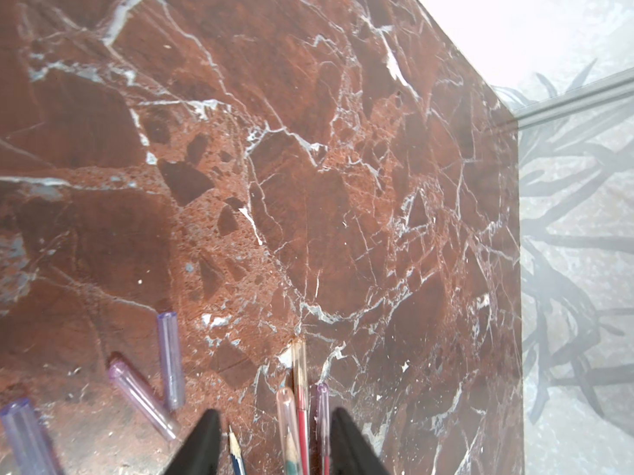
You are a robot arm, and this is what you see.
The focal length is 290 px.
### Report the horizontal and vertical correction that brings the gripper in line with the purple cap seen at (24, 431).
Left by 10.3 cm and down by 2.5 cm.

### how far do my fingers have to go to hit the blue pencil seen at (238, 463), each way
Left by 2.2 cm, down by 9.7 cm and forward by 4.3 cm.

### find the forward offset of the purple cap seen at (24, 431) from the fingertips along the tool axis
Around 1.4 cm.

